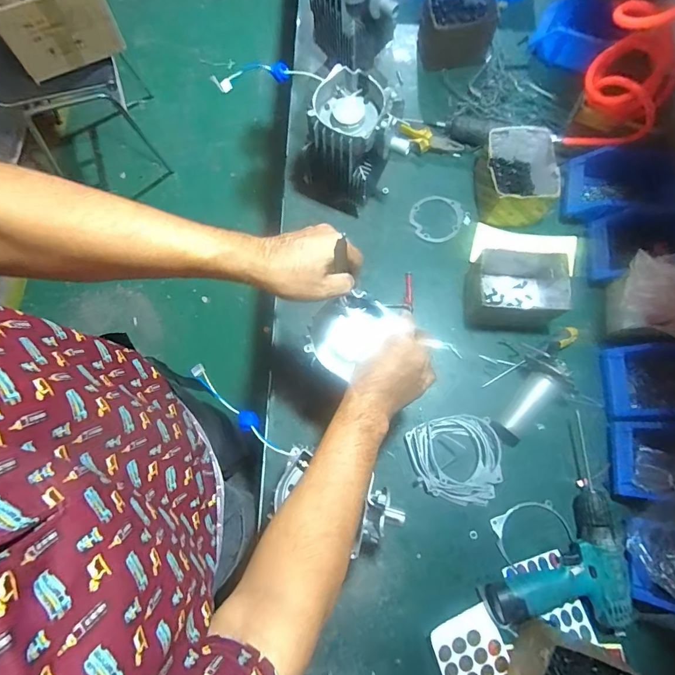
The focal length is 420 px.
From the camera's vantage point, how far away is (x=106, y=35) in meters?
1.217

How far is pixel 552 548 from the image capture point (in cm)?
65.2

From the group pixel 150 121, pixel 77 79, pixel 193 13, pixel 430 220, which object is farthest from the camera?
pixel 193 13

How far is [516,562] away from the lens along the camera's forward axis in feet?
2.135

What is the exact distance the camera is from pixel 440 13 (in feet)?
2.879

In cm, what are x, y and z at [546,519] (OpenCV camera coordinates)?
(33.5, 29.2, 66.3)

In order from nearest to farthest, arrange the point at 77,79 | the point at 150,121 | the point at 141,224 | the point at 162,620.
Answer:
the point at 162,620 < the point at 141,224 < the point at 77,79 < the point at 150,121

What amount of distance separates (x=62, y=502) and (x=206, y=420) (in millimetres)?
855

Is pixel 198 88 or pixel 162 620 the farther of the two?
pixel 198 88

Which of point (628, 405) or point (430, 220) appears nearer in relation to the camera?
point (628, 405)

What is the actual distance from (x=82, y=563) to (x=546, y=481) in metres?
0.683

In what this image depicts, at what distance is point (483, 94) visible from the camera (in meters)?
0.888

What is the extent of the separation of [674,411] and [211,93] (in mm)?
1962

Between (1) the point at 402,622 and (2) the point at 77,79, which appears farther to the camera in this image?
(2) the point at 77,79

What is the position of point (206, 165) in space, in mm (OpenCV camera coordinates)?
(-554, -726, 1764)

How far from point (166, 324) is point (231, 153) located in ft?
2.527

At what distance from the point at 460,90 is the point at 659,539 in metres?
0.898

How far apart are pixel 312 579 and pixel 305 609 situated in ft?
0.073

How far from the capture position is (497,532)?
2.170ft

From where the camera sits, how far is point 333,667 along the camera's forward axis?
0.613 metres

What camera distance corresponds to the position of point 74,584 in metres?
0.190

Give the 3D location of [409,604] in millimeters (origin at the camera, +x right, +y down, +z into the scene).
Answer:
(111, 417, 639)

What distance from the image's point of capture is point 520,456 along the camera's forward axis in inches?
27.54
